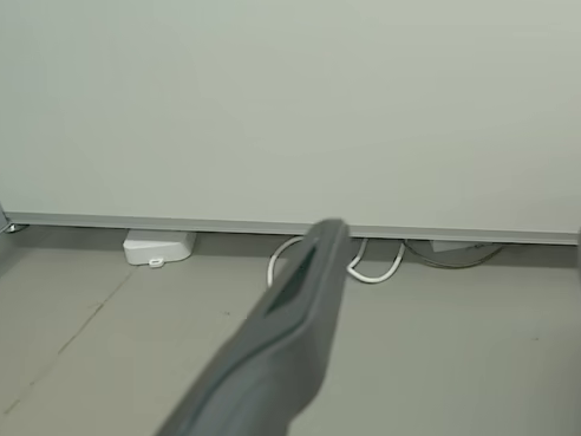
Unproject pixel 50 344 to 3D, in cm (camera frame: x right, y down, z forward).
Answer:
(-29.7, 16.2, 85.9)

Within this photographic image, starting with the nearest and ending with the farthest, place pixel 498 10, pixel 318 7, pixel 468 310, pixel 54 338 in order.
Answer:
pixel 498 10 < pixel 318 7 < pixel 468 310 < pixel 54 338

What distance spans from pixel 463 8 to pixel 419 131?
0.164 metres

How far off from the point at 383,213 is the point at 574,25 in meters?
0.358

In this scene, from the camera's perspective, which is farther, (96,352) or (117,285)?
(117,285)

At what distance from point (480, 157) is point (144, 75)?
1.417 ft

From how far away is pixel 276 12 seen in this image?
2.289ft

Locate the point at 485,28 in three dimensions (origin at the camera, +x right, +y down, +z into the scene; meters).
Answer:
(0.215, -0.217, 0.627)

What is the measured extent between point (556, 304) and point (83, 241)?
0.753 m

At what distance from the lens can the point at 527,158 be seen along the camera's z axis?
2.292 feet

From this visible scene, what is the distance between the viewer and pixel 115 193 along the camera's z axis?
92.8 cm

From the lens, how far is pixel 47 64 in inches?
32.81

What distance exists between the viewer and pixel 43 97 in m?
0.866

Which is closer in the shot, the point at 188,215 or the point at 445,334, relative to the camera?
the point at 445,334

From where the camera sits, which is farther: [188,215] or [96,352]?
[188,215]

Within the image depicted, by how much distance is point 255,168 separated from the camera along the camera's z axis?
830 mm

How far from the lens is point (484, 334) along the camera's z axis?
0.723 meters

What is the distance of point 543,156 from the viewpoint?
689 millimetres

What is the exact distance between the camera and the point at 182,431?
2.88 inches

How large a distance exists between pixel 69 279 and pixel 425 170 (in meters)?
0.555

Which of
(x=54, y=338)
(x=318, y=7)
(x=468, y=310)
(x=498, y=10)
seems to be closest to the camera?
(x=498, y=10)

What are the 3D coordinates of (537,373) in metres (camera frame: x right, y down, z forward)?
(0.290, 0.191, 0.653)

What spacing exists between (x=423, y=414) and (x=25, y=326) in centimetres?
55.3
